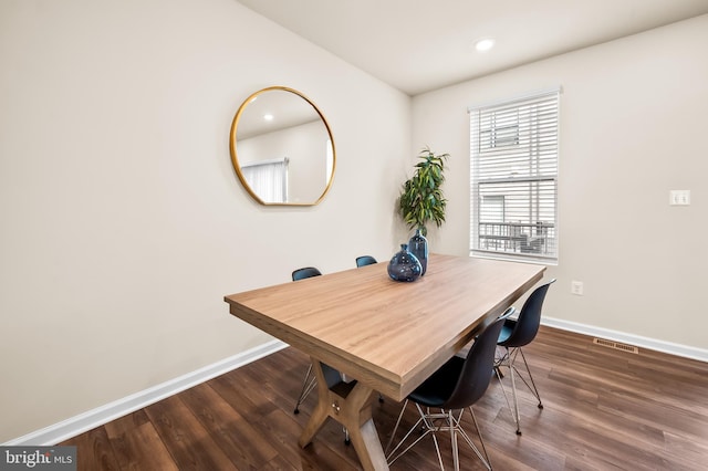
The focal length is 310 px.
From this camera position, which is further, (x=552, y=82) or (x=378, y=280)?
(x=552, y=82)

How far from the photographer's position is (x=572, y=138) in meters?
3.01

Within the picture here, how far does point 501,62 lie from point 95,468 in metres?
4.38

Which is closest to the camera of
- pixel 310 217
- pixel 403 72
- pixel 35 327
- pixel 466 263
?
pixel 35 327

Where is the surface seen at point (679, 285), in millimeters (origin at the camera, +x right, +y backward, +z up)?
(2707, -2562, -418)

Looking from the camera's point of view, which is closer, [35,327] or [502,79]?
[35,327]

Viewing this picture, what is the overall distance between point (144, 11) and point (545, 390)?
3.52 meters

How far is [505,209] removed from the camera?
348 centimetres

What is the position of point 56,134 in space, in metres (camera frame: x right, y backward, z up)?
(-1.57, -1.63, 0.53)

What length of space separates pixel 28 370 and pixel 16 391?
3.9 inches

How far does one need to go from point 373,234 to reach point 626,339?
8.46ft

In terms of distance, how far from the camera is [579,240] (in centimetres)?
302

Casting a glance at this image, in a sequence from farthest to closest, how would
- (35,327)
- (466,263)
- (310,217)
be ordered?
(310,217)
(466,263)
(35,327)

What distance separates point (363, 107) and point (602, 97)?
228cm

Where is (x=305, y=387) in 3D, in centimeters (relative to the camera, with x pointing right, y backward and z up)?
(-33, -212, -104)

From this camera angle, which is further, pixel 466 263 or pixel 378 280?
pixel 466 263

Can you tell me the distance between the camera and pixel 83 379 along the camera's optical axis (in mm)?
1740

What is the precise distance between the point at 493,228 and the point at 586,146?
116cm

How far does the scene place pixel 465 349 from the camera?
8.63 feet

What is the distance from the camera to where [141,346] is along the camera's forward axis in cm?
195

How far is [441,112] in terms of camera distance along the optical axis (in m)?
3.90

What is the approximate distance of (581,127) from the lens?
9.70 feet

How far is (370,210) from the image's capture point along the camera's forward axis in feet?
11.9
